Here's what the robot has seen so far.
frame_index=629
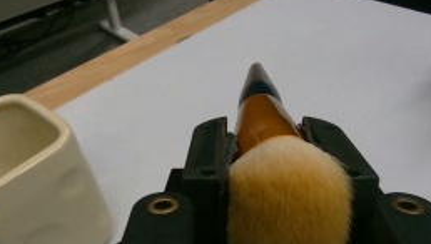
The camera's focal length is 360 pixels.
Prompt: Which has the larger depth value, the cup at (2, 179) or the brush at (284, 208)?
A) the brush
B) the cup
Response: B)

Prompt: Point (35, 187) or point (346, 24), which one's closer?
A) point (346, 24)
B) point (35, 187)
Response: B)

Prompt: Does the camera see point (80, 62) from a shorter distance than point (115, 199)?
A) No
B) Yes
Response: A)

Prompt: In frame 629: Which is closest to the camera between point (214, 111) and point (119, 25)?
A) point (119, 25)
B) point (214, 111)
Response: B)

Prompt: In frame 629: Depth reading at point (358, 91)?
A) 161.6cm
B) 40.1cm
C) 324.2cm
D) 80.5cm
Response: B)

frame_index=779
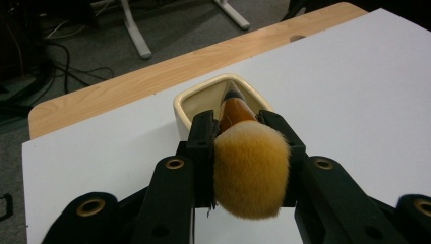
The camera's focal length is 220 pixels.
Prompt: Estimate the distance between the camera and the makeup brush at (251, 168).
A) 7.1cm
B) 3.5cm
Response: A)

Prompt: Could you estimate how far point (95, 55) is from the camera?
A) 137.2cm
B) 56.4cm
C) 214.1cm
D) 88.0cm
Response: A)

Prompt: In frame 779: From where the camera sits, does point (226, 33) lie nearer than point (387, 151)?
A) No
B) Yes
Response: A)

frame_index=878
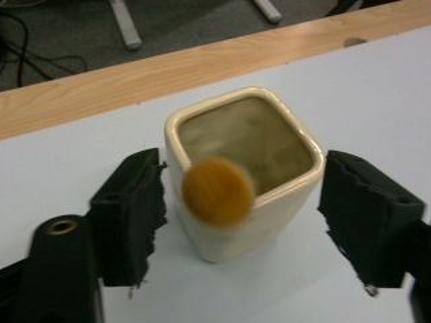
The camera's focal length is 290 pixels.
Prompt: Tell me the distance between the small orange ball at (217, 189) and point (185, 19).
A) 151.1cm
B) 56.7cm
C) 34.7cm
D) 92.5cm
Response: A)

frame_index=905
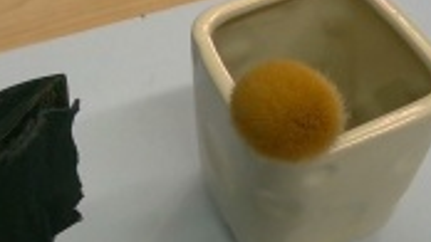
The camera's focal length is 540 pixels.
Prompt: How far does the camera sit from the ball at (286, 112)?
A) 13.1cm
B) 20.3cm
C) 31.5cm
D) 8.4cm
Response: A)

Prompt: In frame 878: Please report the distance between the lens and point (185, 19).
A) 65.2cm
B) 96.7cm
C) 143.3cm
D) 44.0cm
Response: C)

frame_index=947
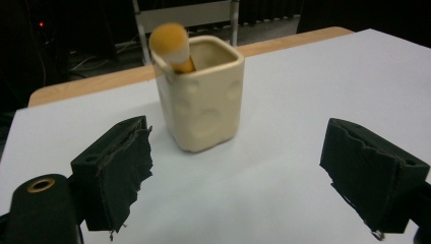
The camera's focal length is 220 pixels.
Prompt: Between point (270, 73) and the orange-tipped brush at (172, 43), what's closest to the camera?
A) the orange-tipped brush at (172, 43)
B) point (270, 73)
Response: A)

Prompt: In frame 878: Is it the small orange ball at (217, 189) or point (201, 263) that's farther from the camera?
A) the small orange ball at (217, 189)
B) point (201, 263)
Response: B)

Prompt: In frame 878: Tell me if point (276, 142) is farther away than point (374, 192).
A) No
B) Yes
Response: B)

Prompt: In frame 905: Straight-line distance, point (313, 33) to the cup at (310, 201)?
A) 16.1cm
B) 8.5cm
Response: B)

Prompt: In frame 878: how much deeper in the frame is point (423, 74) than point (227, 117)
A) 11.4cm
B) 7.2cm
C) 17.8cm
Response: C)

